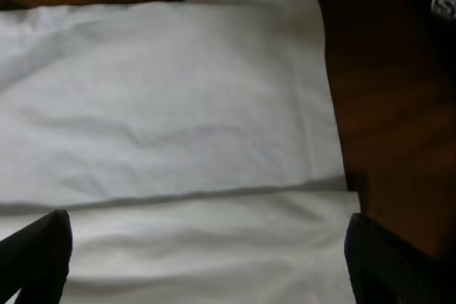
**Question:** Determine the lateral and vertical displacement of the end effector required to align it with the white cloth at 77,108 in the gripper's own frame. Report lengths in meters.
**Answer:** Go 0.095 meters left and 0.024 meters down.

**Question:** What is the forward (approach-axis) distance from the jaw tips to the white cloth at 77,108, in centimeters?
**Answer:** 14.9 centimeters in the pointing direction.

